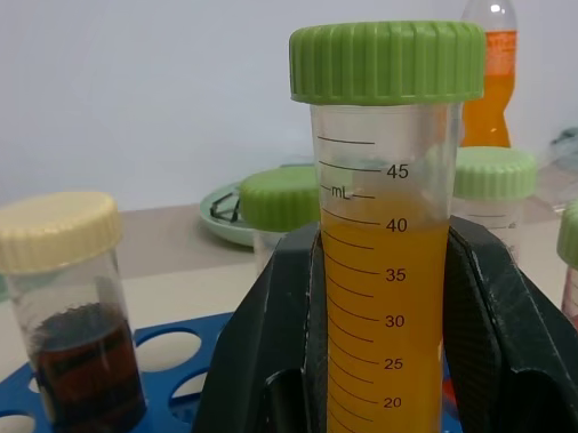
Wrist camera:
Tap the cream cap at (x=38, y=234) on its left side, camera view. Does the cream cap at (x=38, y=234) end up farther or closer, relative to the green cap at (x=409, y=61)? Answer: Closer
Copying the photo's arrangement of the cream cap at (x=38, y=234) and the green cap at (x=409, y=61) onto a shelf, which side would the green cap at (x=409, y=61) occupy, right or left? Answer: Right
